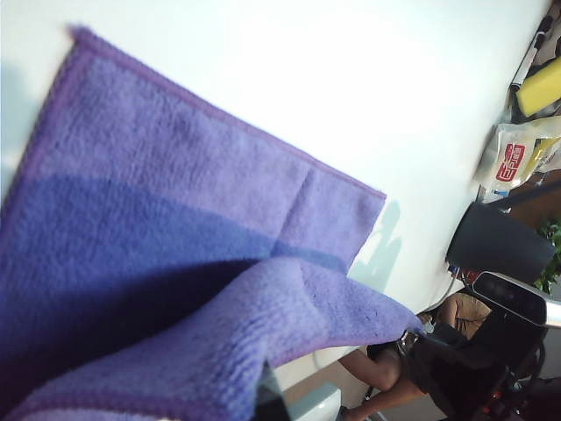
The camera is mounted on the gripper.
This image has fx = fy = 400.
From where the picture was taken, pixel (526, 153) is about 67 cm away.
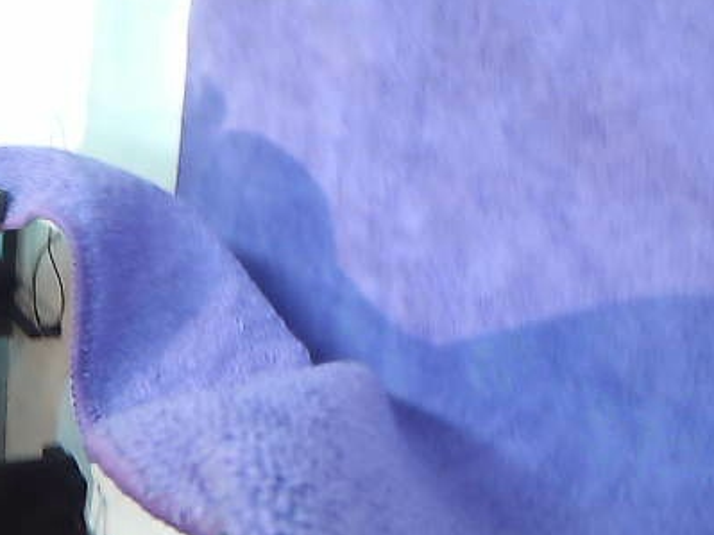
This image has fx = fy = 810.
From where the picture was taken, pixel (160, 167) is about 38 cm away.
